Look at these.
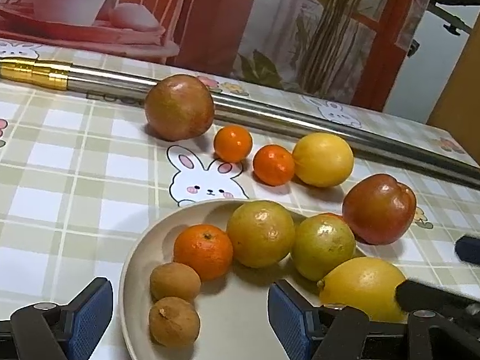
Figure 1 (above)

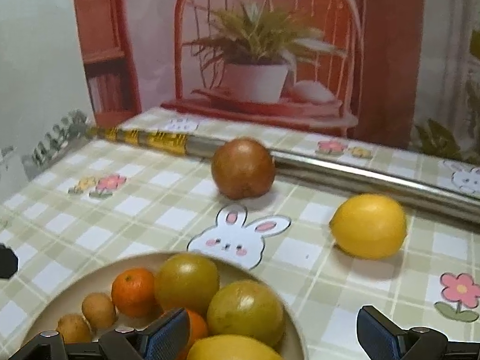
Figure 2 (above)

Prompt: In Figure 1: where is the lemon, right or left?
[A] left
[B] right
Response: [B] right

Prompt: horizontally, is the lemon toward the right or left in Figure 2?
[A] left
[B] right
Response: [B] right

